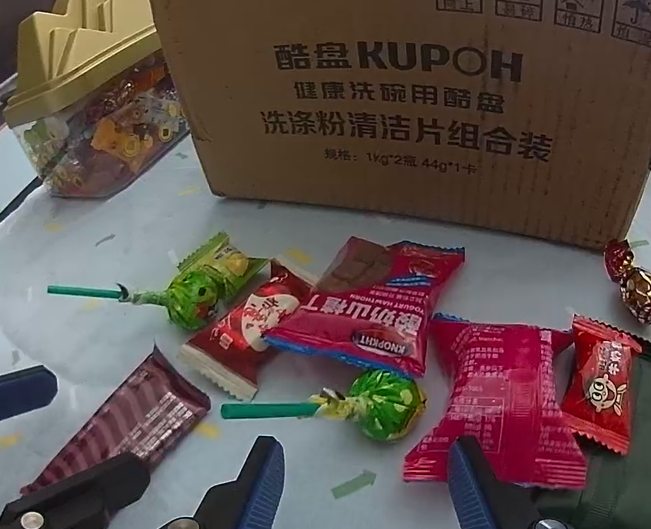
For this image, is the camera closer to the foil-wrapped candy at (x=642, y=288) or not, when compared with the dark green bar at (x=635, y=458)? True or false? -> False
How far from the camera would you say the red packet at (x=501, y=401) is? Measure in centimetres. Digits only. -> 11.3
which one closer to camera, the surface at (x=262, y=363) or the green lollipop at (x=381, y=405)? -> green lollipop at (x=381, y=405)
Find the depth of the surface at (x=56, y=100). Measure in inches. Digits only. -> 9.5
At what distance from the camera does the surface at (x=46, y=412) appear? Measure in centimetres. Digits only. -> 17.1
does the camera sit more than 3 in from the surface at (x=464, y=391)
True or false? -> True
